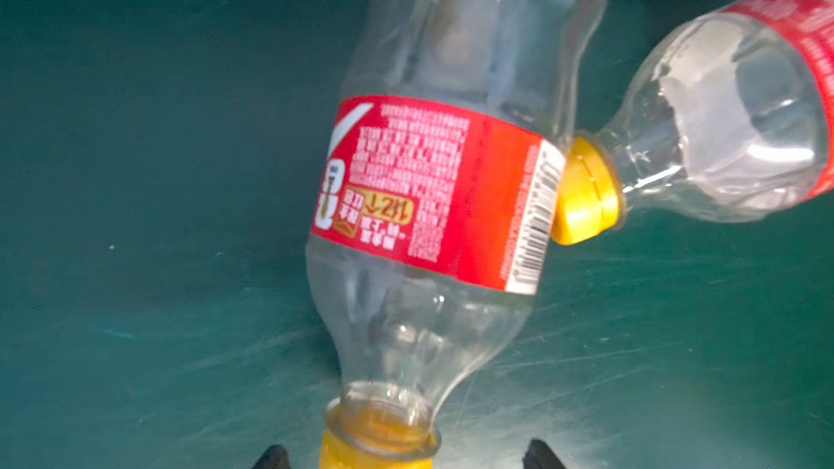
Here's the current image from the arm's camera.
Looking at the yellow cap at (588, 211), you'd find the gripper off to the left in this shot.
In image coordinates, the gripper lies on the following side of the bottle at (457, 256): left.
